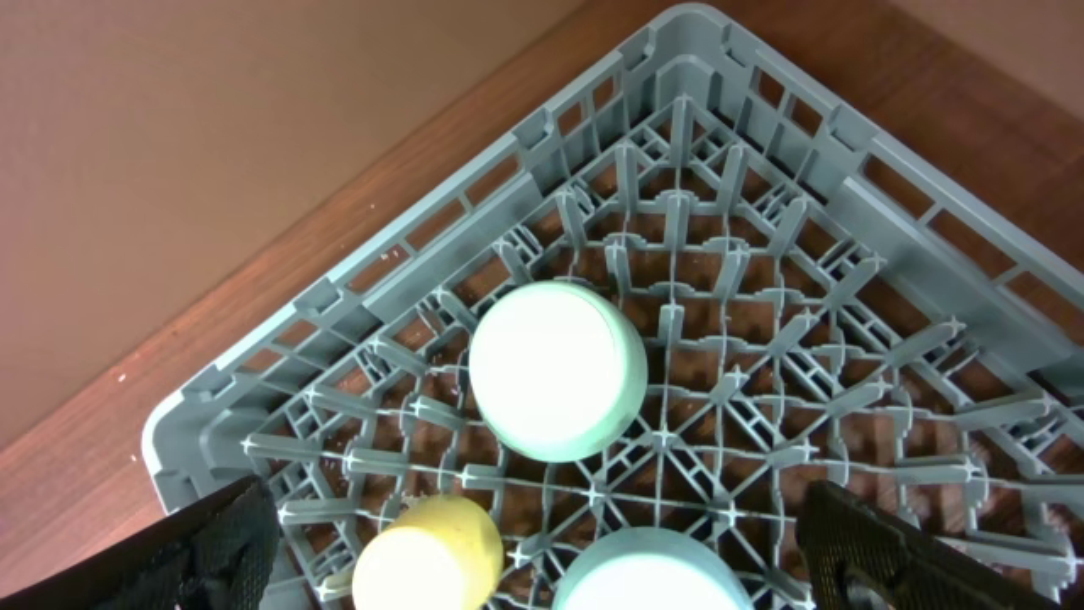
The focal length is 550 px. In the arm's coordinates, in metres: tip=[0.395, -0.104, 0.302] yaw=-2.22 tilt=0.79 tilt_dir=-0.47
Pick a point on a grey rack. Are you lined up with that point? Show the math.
Grey rack: pixel (690, 200)
Spot straight below the gripper: (614, 505)
Gap right in the picture ≈ 0.065 m
Gap up in the picture ≈ 0.215 m
Picture right, in the arm's axes = (cos(yaw), sin(yaw)) = (cos(-2.22), sin(-2.22)) = (-0.605, -0.797)
Picture up, in the arm's axes = (-sin(yaw), cos(yaw)) = (0.797, -0.605)
Move = gap right × picture right + gap up × picture up = 0.065 × (-0.605, -0.797) + 0.215 × (0.797, -0.605) = (0.132, -0.182) m
Goal = tip + move = (0.395, -0.104) + (0.132, -0.182) = (0.527, -0.286) m
Distance to move = √(0.132² + (-0.182)²) = 0.225 m
Lined up (within 0.02 m)? 0.225 ≥ 0.02, so no
